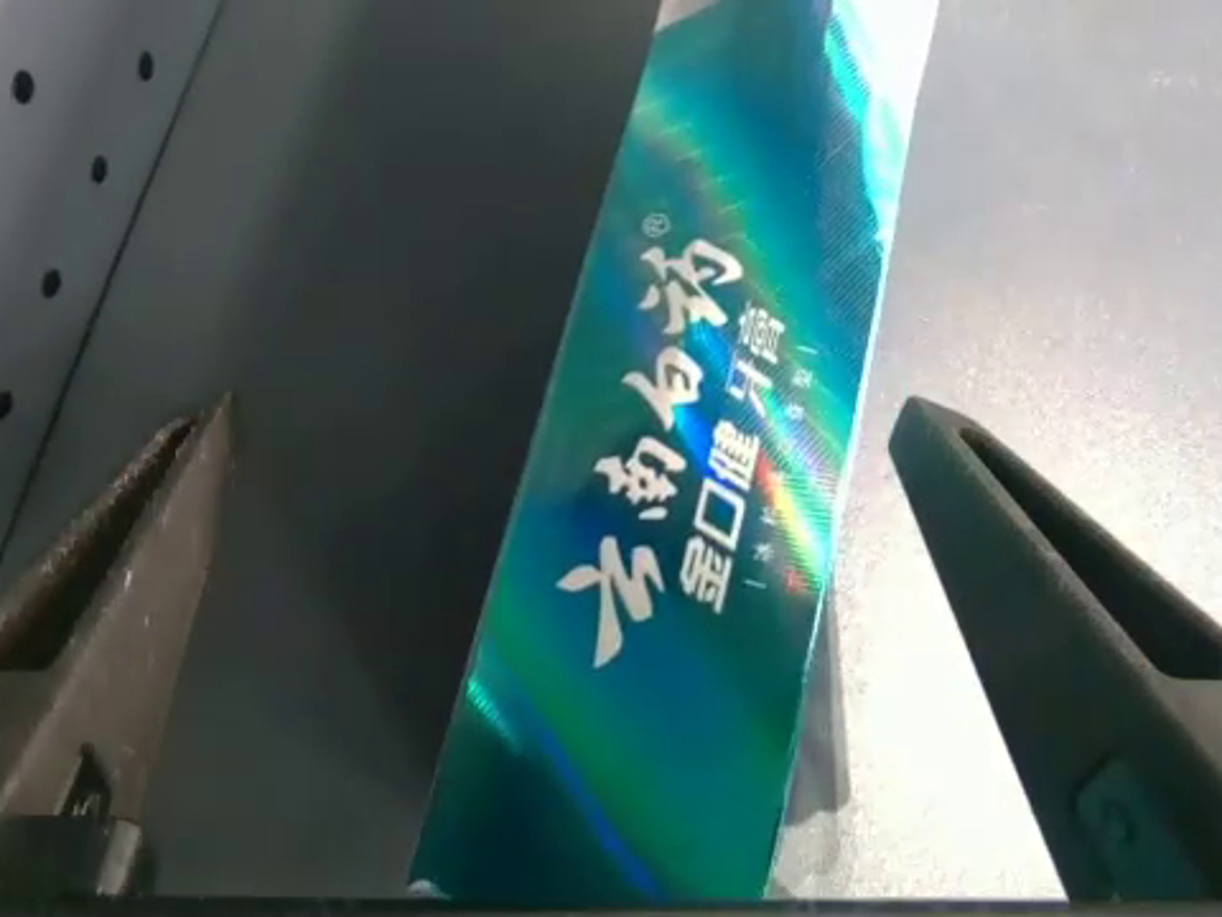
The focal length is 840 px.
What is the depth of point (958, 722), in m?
0.133
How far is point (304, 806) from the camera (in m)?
0.138
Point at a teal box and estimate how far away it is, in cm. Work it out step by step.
Position in the image: (612, 785)
Endpoints: (543, 412), (842, 486)
Size in the image = sqrt((842 - 543)^2 + (486 - 412)^2) = 308 px
Actual size ≈ 3.6 cm
Distance = focal length * actual size / size in the image = 840 * 3.6 / 308 = 9.8 cm
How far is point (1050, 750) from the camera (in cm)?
9.0
